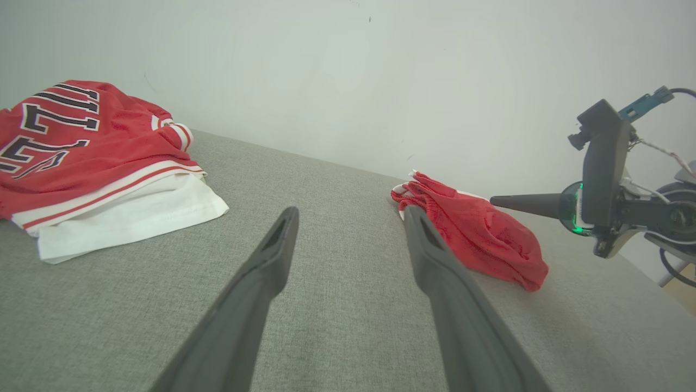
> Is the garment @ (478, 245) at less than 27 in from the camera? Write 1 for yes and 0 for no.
1
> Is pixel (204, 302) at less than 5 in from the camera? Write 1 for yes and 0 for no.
0
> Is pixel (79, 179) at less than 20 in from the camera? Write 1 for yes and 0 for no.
1
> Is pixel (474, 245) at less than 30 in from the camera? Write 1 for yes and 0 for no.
1
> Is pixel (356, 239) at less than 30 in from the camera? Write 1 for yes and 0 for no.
1
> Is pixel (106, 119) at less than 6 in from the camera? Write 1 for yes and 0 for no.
0
